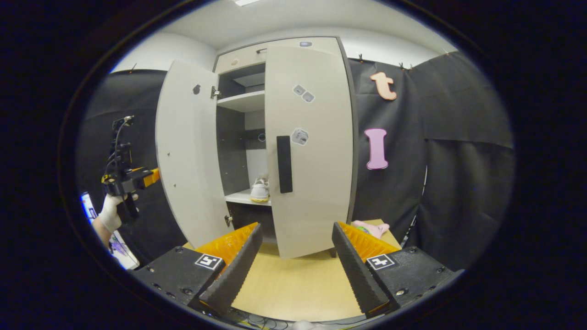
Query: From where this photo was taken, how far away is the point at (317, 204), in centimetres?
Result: About 42.7 cm
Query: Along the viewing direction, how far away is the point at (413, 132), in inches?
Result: About 31.8 in
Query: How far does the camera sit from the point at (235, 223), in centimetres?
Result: About 59.6 cm
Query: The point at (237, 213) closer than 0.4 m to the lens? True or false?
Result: False
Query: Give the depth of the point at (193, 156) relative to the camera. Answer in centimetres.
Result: About 38.7 cm
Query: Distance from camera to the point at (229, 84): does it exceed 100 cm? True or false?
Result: False
